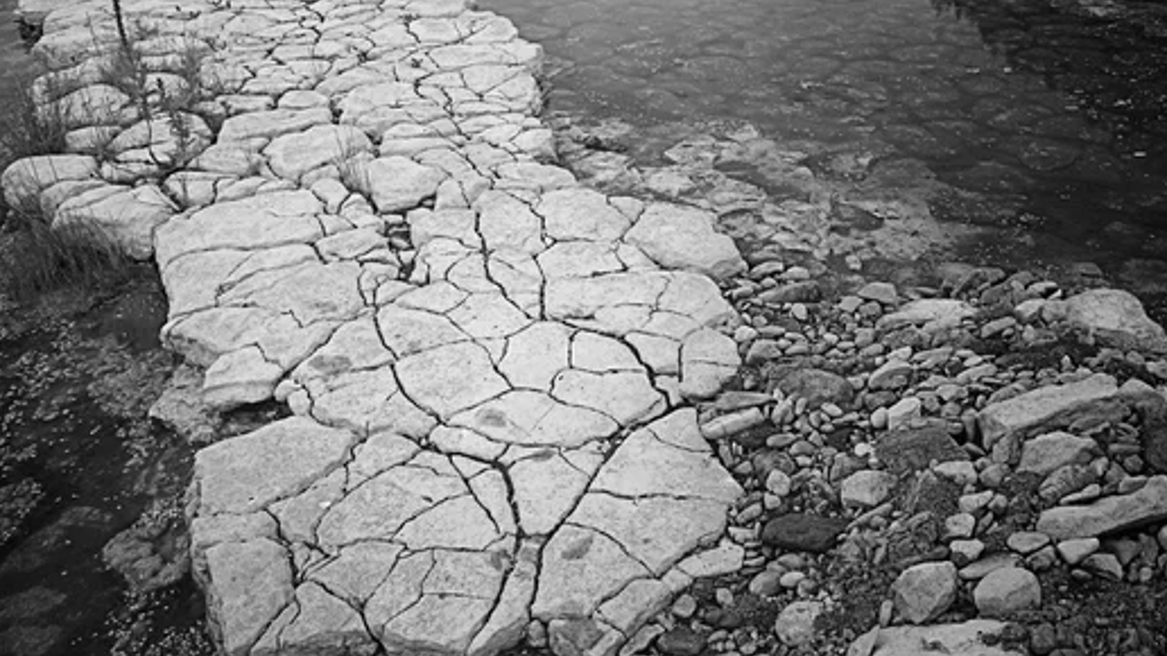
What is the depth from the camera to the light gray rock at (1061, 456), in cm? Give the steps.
Opposite edges: (1016, 468), (1094, 441)
Real size across the view ≈ 22.6 cm
Apparent size = √((1094 − 1016)² + (468 − 441)²) = 83 px
Focal length ≈ 900 px
Distance = focal length × real size / apparent size = 900 × 22.6 / 83 = 245.1 cm
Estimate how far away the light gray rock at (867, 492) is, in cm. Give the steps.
Opposite edges: (839, 486), (893, 486)
Real size across the view ≈ 15.6 cm
Apparent size = 893 − 839 = 54 px
Distance = focal length × real size / apparent size = 900 × 15.6 / 54 = 260.0 cm
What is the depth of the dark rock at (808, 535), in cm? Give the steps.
Opposite edges: (763, 527), (842, 532)
Real size across the view ≈ 22.6 cm
Apparent size = √((842 − 763)² + (532 − 527)²) = 79 px
Distance = focal length × real size / apparent size = 900 × 22.6 / 79 = 257.5 cm
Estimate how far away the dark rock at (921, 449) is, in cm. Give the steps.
Opposite edges: (877, 458), (955, 439)
Real size across the view ≈ 23.7 cm
Apparent size = √((955 − 877)² + (458 − 439)²) = 80 px
Distance = focal length × real size / apparent size = 900 × 23.7 / 80 = 266.6 cm
